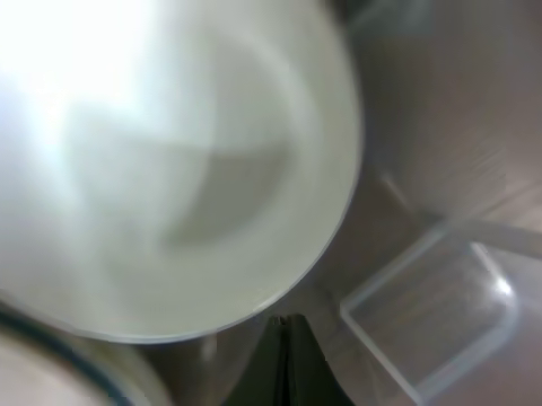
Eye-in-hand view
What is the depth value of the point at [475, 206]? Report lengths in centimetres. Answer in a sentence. The camera sees the point at [475, 206] at a depth of 18.0 cm.
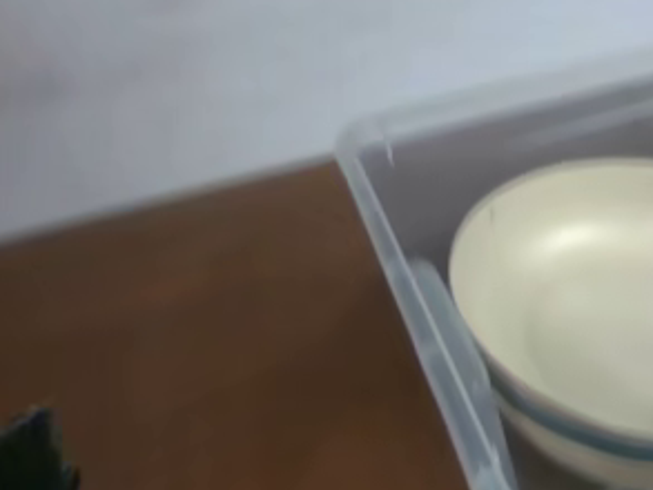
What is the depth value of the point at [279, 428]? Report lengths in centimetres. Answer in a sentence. The camera sees the point at [279, 428] at a depth of 42.6 cm.
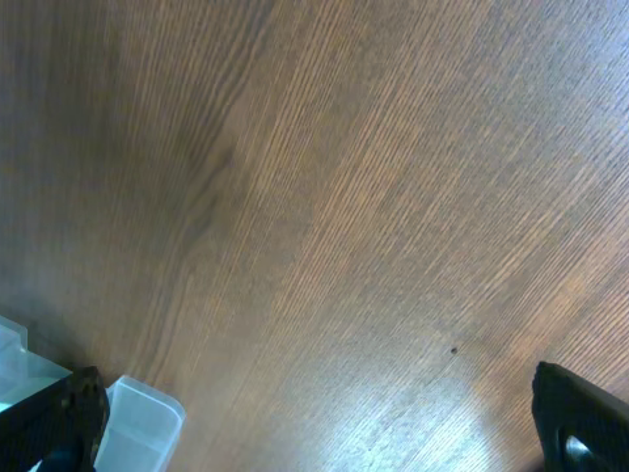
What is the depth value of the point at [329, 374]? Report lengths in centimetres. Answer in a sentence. The camera sees the point at [329, 374] at a depth of 33.3 cm.
